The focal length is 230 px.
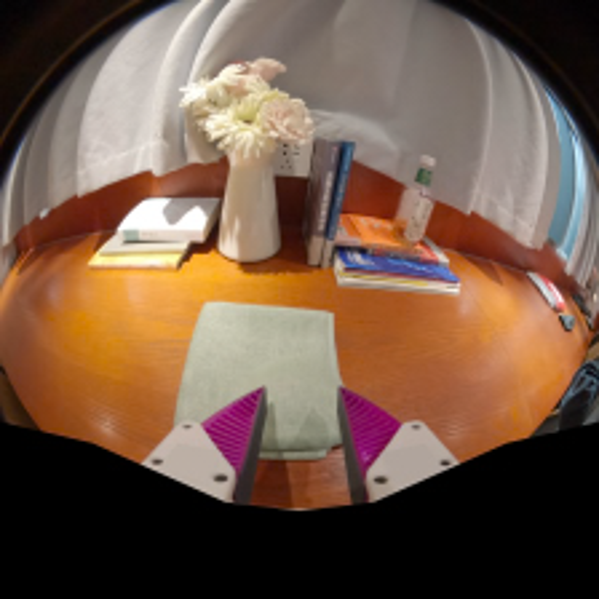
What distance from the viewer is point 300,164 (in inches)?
17.11

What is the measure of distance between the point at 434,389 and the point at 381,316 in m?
0.148

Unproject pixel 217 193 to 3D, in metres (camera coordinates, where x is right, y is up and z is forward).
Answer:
(-0.199, 0.255, 0.504)

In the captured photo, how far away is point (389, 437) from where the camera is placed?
90 millimetres

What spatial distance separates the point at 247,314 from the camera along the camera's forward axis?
1.055ft

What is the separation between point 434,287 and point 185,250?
50.8cm

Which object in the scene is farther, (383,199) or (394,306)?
(383,199)

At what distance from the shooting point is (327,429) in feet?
0.698

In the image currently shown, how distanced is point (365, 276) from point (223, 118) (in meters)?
0.352

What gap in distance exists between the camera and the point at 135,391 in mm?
216

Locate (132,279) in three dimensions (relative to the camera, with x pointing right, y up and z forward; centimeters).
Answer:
(-32.7, 3.8, 36.9)

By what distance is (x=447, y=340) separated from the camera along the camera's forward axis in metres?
0.337

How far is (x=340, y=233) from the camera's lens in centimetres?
45.7

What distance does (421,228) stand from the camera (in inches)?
16.50

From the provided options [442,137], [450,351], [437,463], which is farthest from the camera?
[442,137]

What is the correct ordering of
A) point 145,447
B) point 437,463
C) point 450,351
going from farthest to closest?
point 450,351 > point 145,447 > point 437,463

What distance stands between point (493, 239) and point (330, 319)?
0.735 meters

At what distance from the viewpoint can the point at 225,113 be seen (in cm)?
23.3

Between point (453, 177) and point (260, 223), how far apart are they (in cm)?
42.9

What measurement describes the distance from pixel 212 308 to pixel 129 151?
44.9 cm

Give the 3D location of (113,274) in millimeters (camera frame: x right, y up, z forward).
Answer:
(-394, 52, 373)

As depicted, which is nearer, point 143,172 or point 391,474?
point 391,474

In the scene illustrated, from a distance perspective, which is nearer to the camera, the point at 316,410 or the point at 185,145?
the point at 316,410
